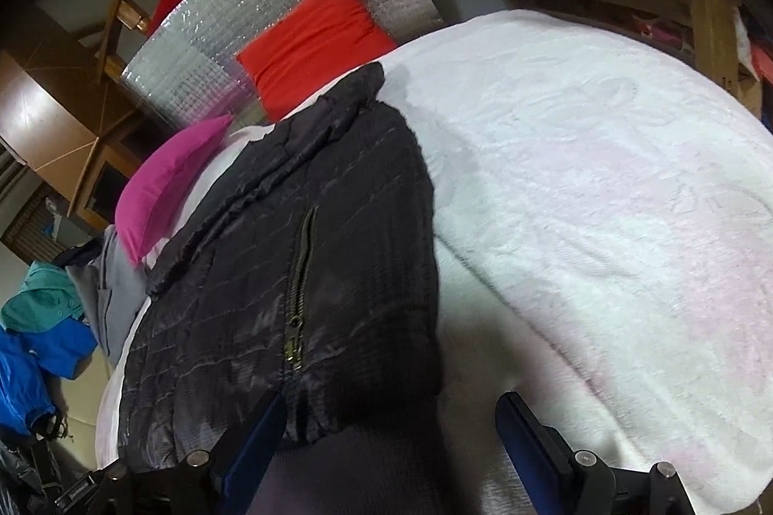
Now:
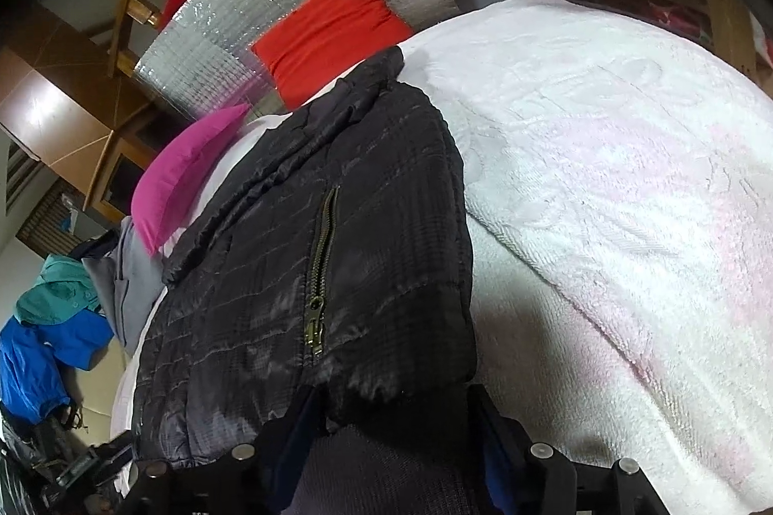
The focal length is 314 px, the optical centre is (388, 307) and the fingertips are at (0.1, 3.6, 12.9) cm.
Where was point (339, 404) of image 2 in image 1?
[318, 416]
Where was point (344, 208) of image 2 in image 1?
[322, 230]
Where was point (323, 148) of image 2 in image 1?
[303, 166]
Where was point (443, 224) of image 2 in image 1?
[411, 251]
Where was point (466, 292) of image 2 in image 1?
[431, 314]
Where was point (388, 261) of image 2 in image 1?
[361, 285]
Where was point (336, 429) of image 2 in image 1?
[316, 439]
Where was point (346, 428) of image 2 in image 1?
[325, 439]
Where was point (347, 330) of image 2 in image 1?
[324, 348]
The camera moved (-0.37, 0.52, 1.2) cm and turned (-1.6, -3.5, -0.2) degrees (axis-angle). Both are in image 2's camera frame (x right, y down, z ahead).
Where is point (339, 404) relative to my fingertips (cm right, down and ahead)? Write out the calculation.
In image 1: (318, 416)
Lens distortion: small
Without the rotation = (318, 416) rotated by (1.6, 3.5, 0.2) degrees = (338, 405)
Disparity in x = 338 - 339 = -1 px, too small to triangulate
Estimated depth: about 11.4 cm
Right of the camera: about -1.9 cm
Down from the camera: about 3.7 cm
Offset = (right, down, depth) - fingertips = (-1.9, 3.7, 11.4) - (0.1, 3.6, 12.9) = (-2.0, 0.1, -1.5) cm
If I closed now, would that point be between the fingertips? yes
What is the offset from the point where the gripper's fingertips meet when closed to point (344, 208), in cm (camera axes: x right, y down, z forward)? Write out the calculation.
In image 1: (322, 230)
Lens distortion: too large to triangulate
Estimated depth: about 17.5 cm
Right of the camera: about -2.6 cm
Down from the camera: about -5.8 cm
Offset = (right, down, depth) - fingertips = (-2.6, -5.8, 17.5) - (0.1, 3.6, 12.9) = (-2.7, -9.4, 4.6) cm
If I closed now, would that point be between the fingertips? no
